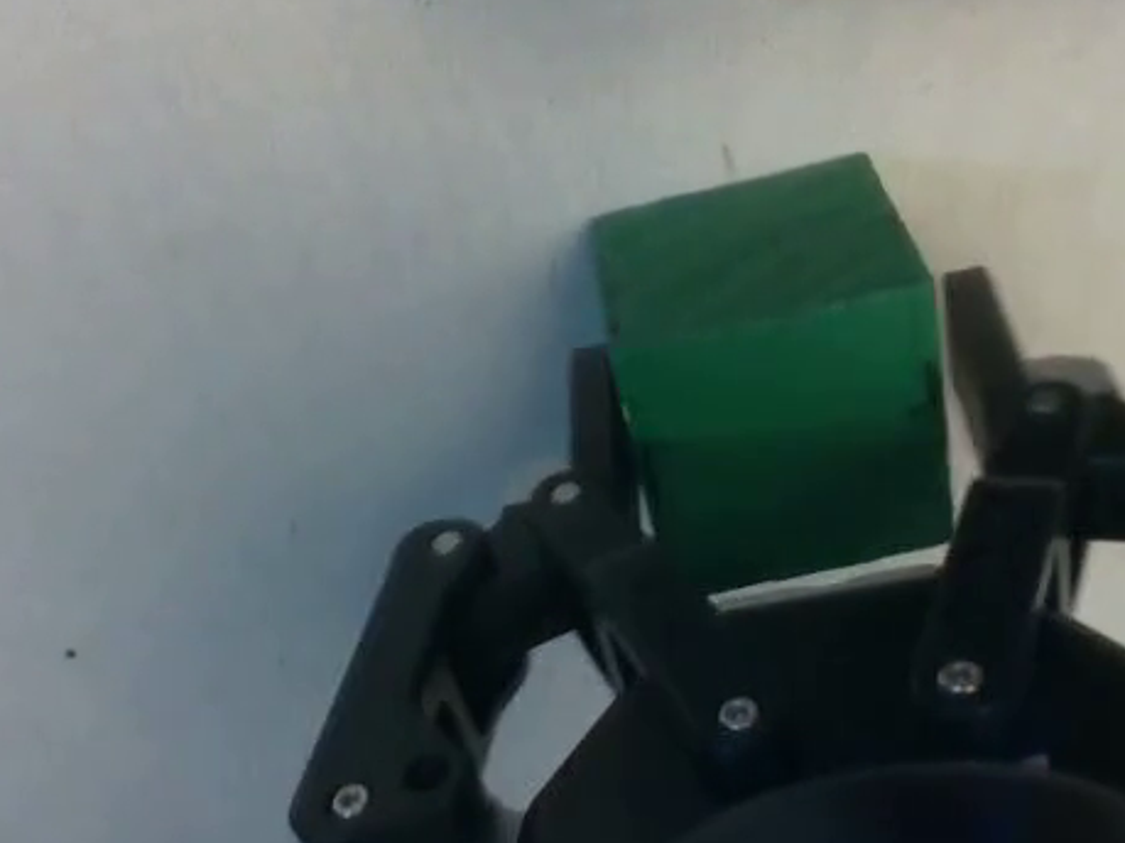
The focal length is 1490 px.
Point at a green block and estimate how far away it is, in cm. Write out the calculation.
Location: (765, 260)
Opposite edges: (623, 415), (940, 340)
Size in the image = √((940 - 623)² + (415 - 340)²) = 326 px
Physical size ≈ 4.8 cm
Depth = focal length × physical size / size in the image = 1490 × 4.8 / 326 = 21.9 cm
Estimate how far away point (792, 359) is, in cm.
22.2
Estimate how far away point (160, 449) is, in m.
0.29
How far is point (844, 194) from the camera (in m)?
0.25
